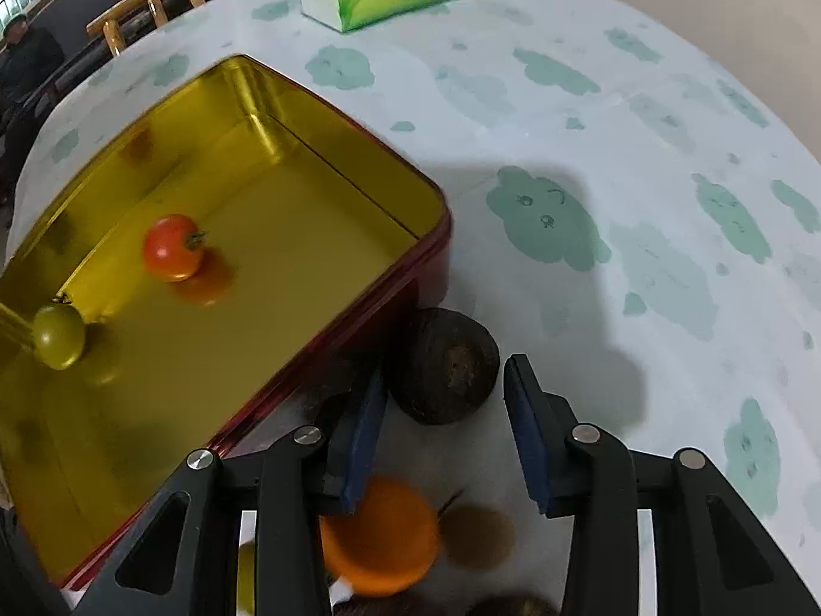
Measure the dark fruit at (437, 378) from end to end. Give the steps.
Physical span ≈ 3.8 cm
Edges: (416, 421), (468, 316)
Span in the image = √((468 − 416)² + (421 − 316)²) = 117 px
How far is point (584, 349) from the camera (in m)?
0.14
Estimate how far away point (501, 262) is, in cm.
15.6
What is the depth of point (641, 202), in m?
0.17
